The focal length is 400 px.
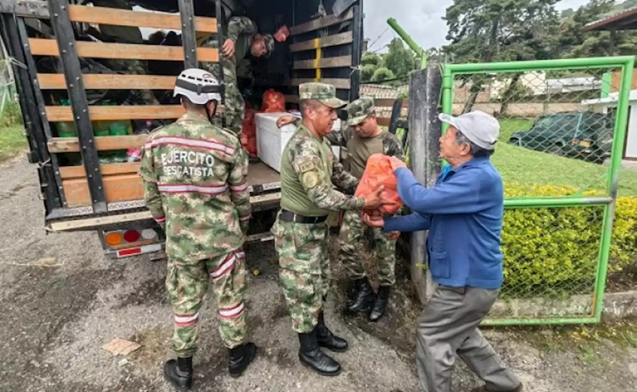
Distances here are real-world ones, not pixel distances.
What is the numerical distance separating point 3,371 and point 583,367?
3.93 meters

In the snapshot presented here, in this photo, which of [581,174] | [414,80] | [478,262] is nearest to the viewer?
[478,262]

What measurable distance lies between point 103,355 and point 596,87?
3959mm

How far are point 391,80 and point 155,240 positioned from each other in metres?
2.82

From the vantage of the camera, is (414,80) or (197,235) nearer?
(197,235)

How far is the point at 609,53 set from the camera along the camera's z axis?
52.7ft

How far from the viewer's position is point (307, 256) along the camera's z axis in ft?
8.53

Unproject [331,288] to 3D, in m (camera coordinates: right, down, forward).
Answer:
(0.12, 0.85, 3.65)

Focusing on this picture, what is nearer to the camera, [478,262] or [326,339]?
[478,262]

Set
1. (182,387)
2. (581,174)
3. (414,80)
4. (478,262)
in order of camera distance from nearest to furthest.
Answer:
(478,262) < (182,387) < (414,80) < (581,174)

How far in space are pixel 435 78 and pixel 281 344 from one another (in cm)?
219

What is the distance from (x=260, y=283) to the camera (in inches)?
149

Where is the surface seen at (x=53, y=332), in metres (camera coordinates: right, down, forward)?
(-2.08, 1.07, 3.14)

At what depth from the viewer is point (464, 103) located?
3.04 meters

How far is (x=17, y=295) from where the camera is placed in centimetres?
369

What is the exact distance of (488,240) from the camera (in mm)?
2051

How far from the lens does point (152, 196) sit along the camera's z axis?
2.40 meters

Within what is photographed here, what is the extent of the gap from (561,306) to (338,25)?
316cm

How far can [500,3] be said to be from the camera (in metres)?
35.9

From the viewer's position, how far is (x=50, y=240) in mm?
4980

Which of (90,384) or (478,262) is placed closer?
(478,262)

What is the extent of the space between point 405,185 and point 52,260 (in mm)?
4188

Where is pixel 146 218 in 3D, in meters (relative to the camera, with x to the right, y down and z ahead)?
(-1.22, 0.16, 2.83)
